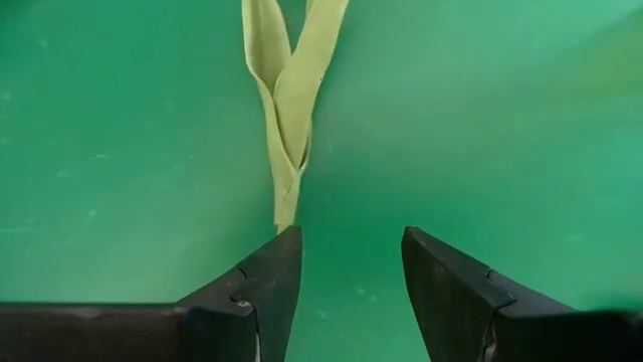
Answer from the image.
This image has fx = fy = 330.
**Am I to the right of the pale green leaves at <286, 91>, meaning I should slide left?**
Yes.

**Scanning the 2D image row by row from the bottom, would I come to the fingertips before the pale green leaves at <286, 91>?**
Yes.

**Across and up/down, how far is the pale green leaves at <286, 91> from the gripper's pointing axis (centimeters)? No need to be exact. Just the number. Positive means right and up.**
(-3, 5)

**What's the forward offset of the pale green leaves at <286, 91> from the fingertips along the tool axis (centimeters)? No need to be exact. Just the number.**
4

